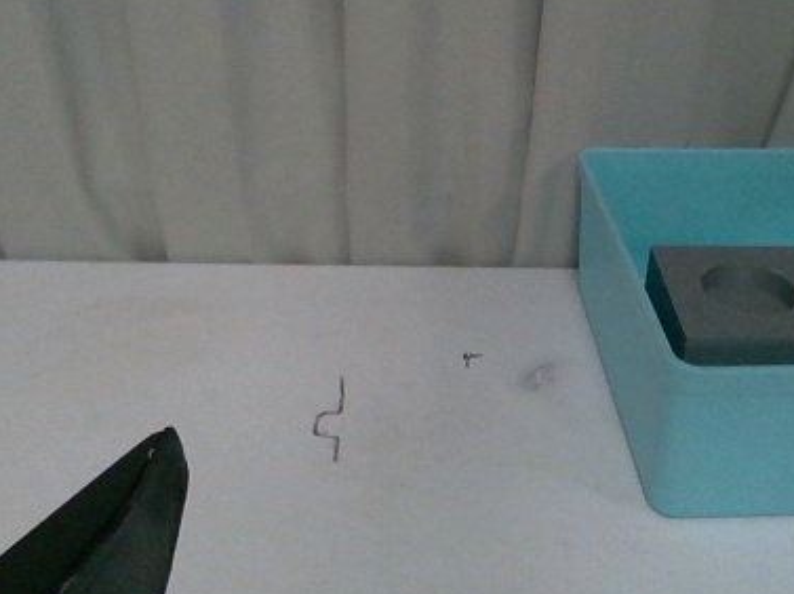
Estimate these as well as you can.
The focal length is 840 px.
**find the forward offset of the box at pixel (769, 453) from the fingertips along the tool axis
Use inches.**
8.6

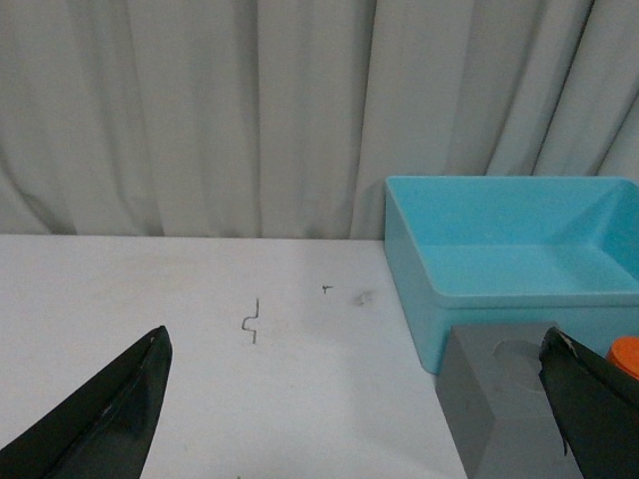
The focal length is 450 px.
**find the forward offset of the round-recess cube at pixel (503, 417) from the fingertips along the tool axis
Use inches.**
4.5

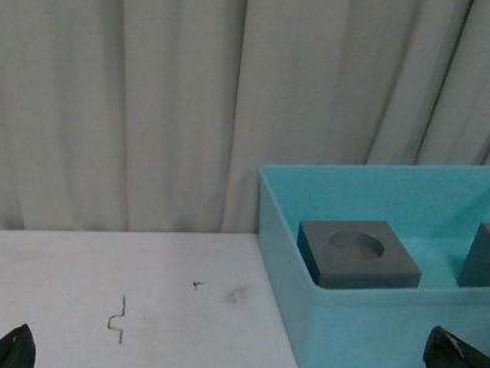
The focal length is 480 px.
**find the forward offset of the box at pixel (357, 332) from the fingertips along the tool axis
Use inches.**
8.6

